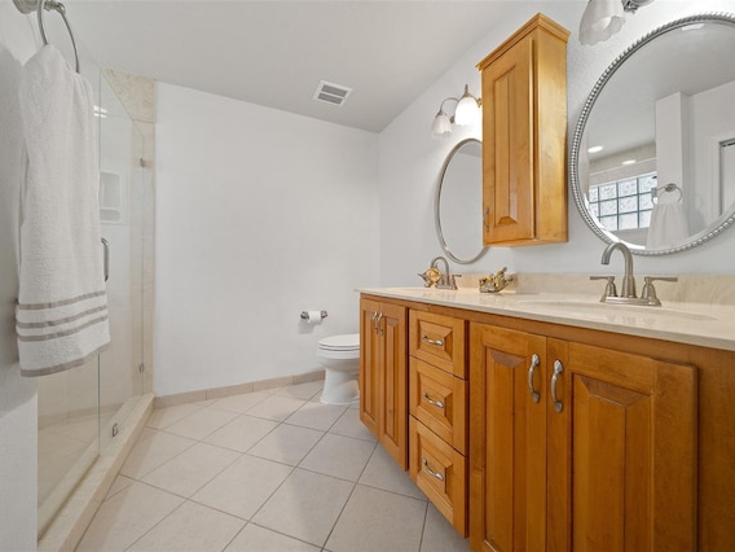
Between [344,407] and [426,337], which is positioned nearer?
[426,337]

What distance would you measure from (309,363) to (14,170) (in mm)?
2172

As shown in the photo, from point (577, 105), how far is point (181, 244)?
8.11 ft

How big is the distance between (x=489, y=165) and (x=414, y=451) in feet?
4.33

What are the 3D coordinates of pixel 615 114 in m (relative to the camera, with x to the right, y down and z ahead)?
(0.94, -0.61, 1.15)

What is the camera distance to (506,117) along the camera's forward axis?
1.34 meters

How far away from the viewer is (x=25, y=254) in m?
0.72

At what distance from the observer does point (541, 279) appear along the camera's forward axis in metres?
1.40

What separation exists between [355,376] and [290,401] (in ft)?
1.67

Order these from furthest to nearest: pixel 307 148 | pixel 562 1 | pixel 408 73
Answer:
pixel 307 148
pixel 408 73
pixel 562 1

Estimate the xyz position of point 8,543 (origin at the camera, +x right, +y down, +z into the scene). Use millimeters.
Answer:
(-826, 615, 707)

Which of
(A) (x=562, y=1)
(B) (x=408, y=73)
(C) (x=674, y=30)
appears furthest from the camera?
(B) (x=408, y=73)

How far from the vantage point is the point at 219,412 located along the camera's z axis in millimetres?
2074

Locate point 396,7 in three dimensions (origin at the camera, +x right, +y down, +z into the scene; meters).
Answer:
(0.15, -1.35, 1.53)

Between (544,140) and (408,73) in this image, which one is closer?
(544,140)

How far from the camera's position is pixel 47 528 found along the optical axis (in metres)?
1.02

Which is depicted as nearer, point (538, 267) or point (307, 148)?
point (538, 267)

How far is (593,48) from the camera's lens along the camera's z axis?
1.22m

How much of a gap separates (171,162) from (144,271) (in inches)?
31.2

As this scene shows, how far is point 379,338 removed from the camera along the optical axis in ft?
4.91

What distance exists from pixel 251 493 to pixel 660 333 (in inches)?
60.0

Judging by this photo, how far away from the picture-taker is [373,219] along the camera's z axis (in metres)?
2.93

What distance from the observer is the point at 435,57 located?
6.21 feet
